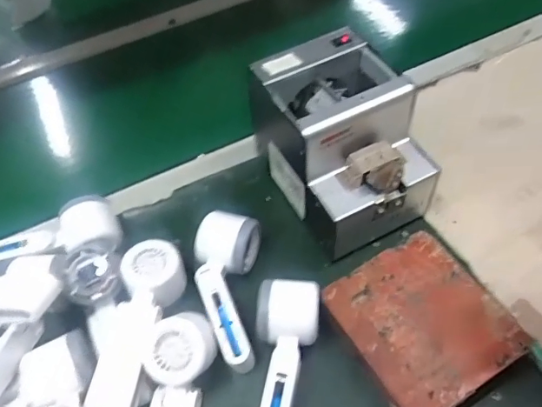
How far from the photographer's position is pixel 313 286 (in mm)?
466

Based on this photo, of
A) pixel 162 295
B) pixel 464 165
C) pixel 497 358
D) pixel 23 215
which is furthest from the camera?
pixel 23 215

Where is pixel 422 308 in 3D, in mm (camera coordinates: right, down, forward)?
(137, 95, 446)

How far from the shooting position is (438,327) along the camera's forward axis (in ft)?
1.425

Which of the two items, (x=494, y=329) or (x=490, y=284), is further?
(x=490, y=284)

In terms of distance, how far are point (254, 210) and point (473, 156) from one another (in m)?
0.274

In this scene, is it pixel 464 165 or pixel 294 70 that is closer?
pixel 294 70

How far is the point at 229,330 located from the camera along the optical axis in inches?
17.77

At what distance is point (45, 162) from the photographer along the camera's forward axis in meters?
1.006

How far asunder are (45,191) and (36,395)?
0.689 m

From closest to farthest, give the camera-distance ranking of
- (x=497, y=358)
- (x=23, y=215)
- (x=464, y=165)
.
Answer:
(x=497, y=358), (x=464, y=165), (x=23, y=215)

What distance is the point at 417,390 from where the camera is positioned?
0.405 meters

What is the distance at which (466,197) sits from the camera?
0.566 meters

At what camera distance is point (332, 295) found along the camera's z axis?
463mm

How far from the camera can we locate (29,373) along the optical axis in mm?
435

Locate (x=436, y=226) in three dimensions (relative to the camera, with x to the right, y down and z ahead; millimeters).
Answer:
(183, 25, 544)

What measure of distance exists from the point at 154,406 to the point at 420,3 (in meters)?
1.022

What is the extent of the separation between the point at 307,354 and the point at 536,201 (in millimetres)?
320

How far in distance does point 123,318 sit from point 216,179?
8.01 inches

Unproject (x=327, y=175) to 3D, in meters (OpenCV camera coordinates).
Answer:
(0.056, -0.028, 0.493)

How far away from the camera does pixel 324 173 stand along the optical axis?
0.496 meters

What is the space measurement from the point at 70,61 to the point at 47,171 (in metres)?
0.306

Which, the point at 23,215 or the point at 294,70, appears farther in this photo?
the point at 23,215
